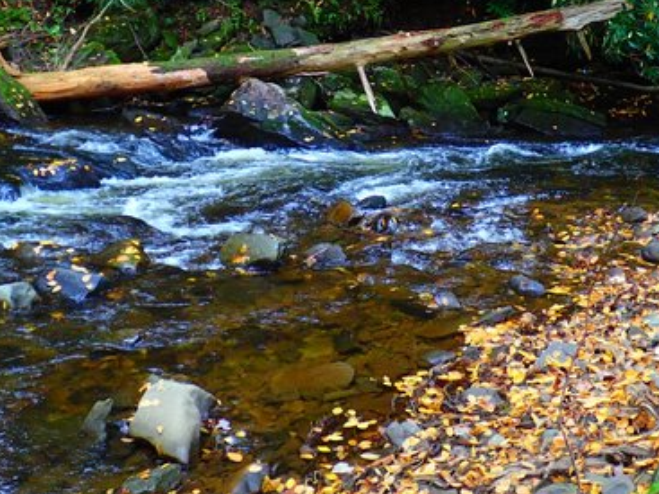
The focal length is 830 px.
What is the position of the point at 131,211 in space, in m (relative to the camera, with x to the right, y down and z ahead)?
(-1.98, -0.37, 8.54)

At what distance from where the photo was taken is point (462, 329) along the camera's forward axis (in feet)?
19.2

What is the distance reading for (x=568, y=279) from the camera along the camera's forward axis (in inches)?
259

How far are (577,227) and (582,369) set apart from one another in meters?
3.27

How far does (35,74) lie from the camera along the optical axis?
11.5 m

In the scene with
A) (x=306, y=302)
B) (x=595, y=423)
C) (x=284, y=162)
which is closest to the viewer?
(x=595, y=423)

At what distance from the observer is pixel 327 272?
23.0ft

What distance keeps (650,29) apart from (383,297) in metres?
6.65

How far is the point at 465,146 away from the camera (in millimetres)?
11418

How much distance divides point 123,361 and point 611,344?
3.13 meters

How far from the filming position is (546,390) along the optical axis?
4.67 m

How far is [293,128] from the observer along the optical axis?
36.7 feet

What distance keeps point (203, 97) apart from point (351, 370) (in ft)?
25.3

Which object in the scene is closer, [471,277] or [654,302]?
[654,302]

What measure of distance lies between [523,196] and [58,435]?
5.73 metres

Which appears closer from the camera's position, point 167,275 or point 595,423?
point 595,423

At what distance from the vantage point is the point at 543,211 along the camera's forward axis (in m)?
8.42

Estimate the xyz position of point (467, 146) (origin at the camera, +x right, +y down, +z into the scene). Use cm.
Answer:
(192, -140, 1142)

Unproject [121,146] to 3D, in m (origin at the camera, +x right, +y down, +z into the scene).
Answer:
(-2.56, -1.24, 10.39)

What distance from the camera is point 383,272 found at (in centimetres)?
698

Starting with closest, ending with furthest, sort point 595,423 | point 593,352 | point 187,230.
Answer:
point 595,423, point 593,352, point 187,230

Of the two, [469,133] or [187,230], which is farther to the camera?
[469,133]

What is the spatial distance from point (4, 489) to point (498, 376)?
9.08 ft
